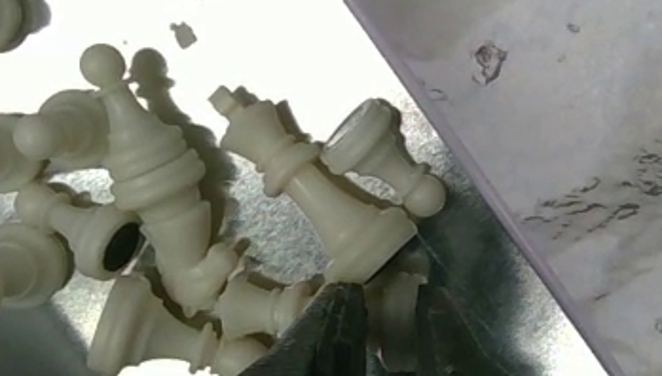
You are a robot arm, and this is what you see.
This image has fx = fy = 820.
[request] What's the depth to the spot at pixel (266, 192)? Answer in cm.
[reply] That's 16.1 cm.
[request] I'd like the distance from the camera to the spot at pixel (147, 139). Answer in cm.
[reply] Somewhere near 15.7 cm.
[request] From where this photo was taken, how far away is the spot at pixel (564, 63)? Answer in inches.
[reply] Its depth is about 6.3 in.
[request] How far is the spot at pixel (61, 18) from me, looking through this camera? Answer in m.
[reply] Around 0.168 m.
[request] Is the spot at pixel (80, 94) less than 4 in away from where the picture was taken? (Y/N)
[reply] N
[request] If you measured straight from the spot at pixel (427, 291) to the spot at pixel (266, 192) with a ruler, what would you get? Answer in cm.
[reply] Close to 4.0 cm.
